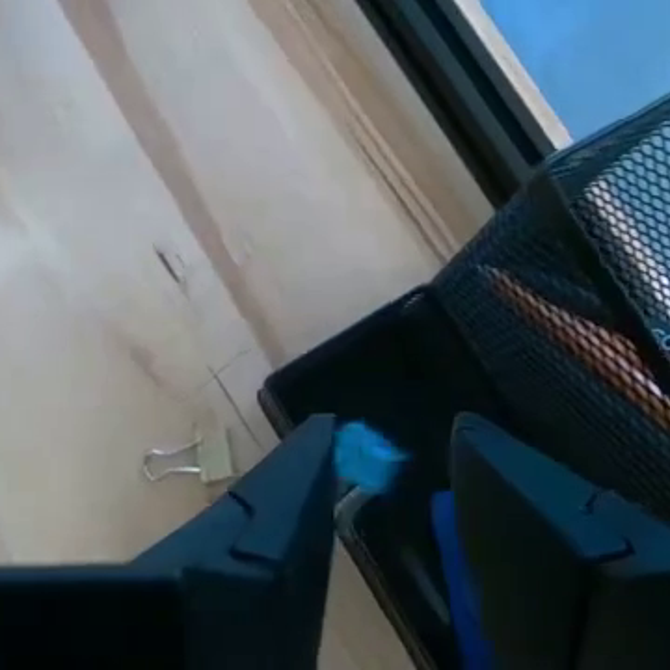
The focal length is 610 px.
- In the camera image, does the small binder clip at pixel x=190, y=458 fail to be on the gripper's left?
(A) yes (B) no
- B
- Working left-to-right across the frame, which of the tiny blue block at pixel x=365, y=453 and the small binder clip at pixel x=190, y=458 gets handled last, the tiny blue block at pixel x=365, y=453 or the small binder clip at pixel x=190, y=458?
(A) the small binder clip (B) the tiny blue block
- B
